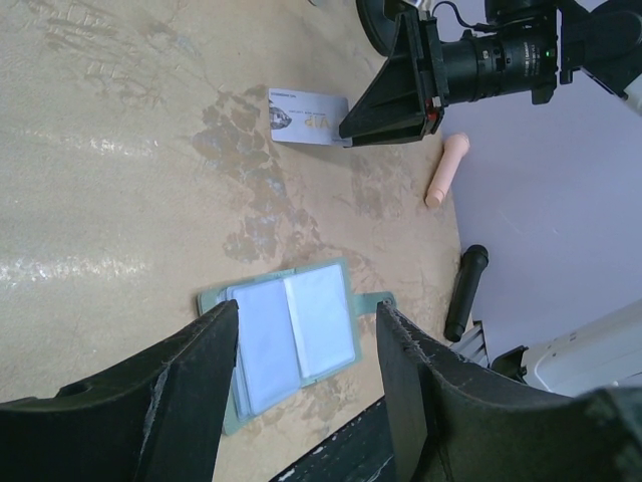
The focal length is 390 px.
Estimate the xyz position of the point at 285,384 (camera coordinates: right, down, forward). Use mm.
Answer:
(-34, 112, 313)

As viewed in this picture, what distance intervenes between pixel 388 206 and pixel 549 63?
10.00 inches

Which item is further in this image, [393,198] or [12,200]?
[393,198]

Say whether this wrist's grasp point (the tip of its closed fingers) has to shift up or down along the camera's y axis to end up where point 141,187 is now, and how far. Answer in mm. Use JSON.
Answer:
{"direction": "up", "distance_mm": 62}

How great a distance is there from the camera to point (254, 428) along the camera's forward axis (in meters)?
0.298

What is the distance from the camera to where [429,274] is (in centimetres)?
63.3

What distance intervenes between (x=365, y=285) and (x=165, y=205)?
10.38 inches

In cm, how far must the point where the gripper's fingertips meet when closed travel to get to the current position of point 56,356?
14.7

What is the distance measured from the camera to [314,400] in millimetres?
360

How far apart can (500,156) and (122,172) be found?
2.316 feet

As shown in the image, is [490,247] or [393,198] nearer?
[393,198]

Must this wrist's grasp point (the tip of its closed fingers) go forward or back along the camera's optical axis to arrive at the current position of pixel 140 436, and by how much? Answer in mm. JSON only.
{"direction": "back", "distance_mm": 80}

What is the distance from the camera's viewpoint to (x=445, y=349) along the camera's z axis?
96 millimetres

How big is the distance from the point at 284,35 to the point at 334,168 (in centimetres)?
14.8

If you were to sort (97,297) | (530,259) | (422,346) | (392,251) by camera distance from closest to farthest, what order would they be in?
1. (422,346)
2. (97,297)
3. (392,251)
4. (530,259)

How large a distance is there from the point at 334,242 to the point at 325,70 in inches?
8.26

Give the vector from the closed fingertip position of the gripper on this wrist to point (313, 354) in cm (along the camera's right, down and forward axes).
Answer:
(-0.4, 7.2, 19.2)

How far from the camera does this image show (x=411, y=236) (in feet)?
1.961

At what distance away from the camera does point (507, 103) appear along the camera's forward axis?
0.747 metres

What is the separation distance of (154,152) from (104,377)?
0.722 ft

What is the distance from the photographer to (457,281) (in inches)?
29.02

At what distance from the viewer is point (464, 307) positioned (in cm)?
67.0

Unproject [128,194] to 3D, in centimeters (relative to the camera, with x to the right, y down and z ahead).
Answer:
(-12.6, -3.2, 24.6)

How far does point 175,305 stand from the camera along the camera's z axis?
0.853 ft

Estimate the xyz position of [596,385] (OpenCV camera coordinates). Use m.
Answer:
(0.287, 0.150, 0.413)

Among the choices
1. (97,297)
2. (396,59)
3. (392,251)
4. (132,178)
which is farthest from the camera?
(392,251)

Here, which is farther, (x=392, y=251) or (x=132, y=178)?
(x=392, y=251)
